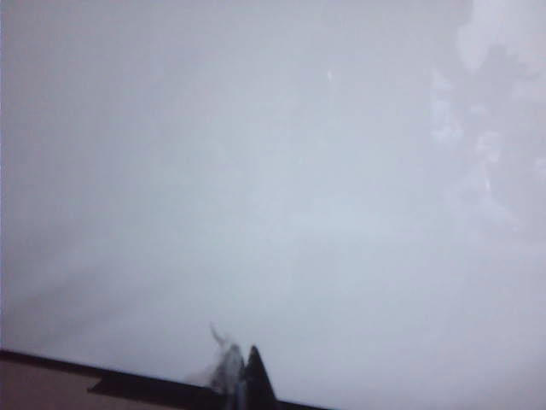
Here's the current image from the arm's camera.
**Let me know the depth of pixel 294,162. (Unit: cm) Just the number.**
41.7

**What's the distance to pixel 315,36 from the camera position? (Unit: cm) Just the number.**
38.8

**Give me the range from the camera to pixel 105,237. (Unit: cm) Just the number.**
46.5

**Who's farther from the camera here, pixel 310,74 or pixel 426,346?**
pixel 426,346

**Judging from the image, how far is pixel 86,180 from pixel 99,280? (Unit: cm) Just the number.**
12.6

